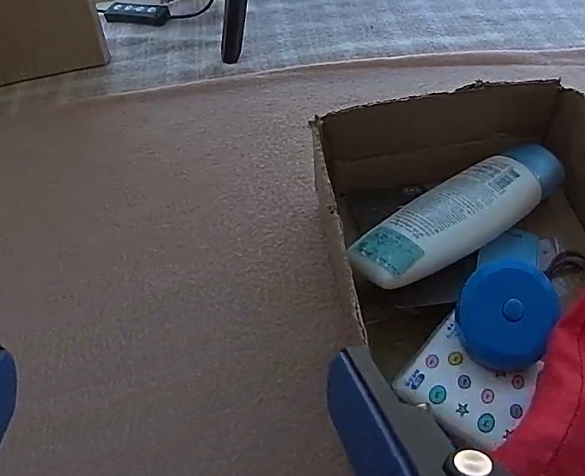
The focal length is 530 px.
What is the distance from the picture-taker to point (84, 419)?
25.0 centimetres

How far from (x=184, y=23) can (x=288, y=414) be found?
36.8cm

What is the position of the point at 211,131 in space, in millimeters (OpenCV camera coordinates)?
(-57, -75, 370)

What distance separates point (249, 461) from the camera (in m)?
0.24

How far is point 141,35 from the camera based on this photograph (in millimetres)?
454

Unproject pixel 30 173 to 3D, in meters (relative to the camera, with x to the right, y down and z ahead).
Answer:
(-0.191, -0.047, 0.358)

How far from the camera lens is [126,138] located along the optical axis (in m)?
0.37

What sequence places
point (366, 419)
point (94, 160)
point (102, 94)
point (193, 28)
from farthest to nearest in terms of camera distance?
point (193, 28) > point (102, 94) > point (94, 160) > point (366, 419)

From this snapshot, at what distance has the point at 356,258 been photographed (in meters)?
0.25

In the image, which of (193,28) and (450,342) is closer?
(450,342)

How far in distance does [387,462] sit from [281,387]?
18.0 cm

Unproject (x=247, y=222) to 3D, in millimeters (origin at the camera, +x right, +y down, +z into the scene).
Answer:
(-27, -9, 321)

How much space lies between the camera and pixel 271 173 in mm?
343

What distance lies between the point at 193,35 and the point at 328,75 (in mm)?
138

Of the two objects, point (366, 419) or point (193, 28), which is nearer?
point (366, 419)

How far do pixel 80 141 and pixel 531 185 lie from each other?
31.1cm

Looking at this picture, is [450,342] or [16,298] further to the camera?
[16,298]

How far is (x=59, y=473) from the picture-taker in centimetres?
23.2

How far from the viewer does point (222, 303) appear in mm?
289

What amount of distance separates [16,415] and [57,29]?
326mm

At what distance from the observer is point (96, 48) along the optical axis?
423mm

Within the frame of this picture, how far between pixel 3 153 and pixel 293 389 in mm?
294

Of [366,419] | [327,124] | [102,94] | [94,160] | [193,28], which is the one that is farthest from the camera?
[193,28]
